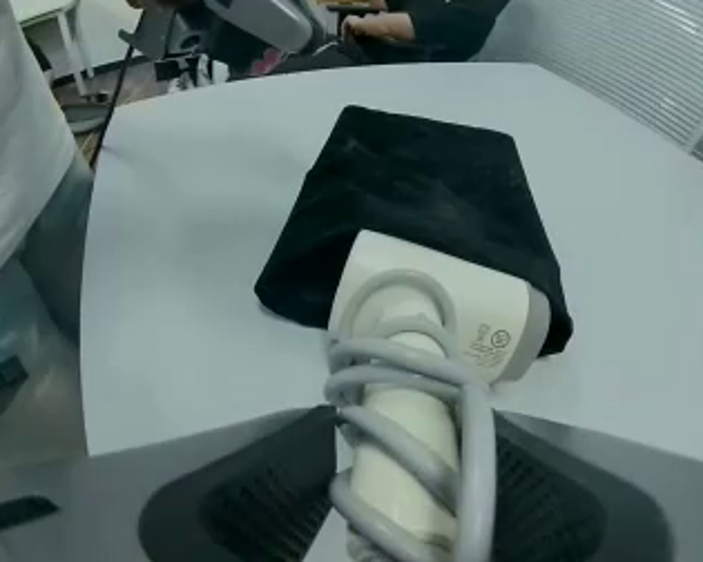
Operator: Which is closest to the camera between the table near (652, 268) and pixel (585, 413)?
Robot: pixel (585, 413)
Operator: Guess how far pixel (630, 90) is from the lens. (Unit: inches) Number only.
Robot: 33.3
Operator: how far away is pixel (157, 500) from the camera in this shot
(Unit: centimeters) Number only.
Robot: 5.7
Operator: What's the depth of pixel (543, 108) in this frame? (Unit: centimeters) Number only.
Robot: 51.6
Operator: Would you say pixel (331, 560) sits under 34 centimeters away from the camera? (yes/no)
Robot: Yes
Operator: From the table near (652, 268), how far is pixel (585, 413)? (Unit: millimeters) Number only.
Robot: 207
